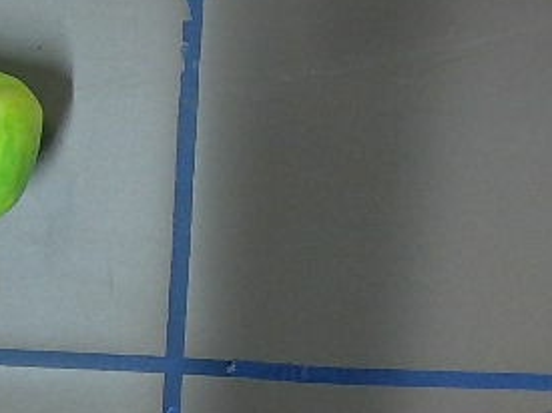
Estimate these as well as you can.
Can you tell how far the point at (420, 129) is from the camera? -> Roughly 49.7 centimetres.
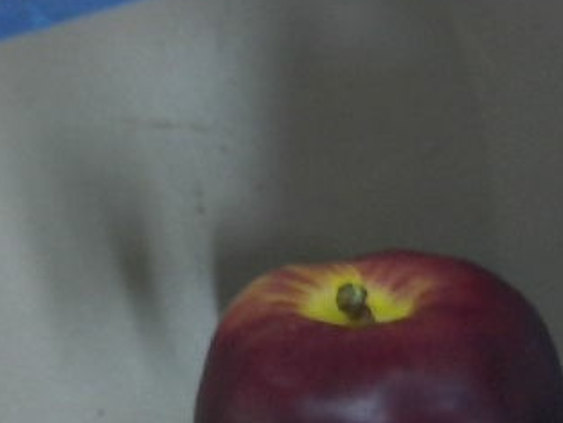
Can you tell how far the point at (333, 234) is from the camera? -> Roughly 17.3 centimetres.
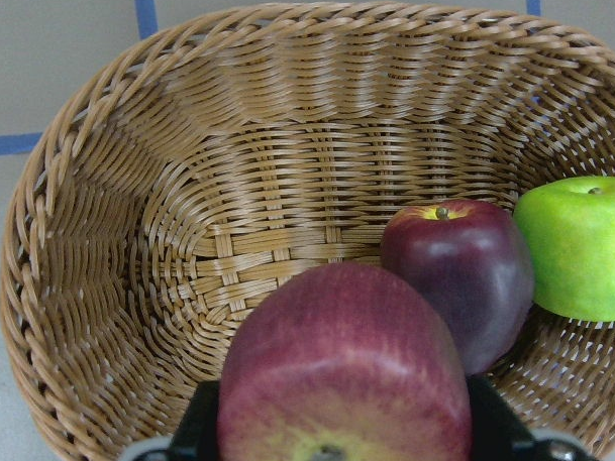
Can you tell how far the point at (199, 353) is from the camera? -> Roughly 26.0 centimetres.
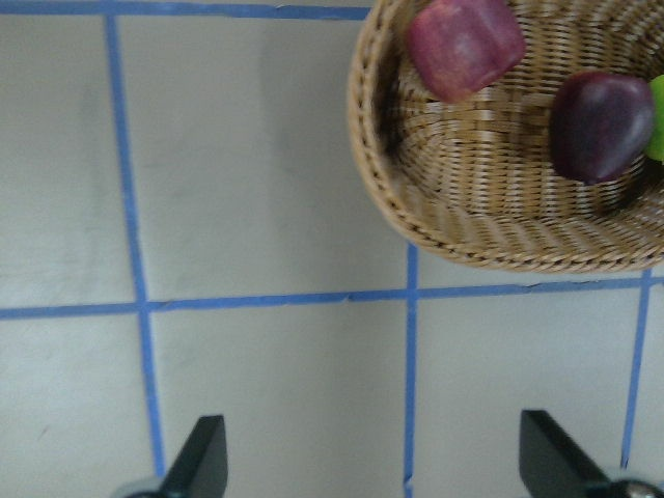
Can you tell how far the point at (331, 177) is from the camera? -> Roughly 40.6 centimetres.
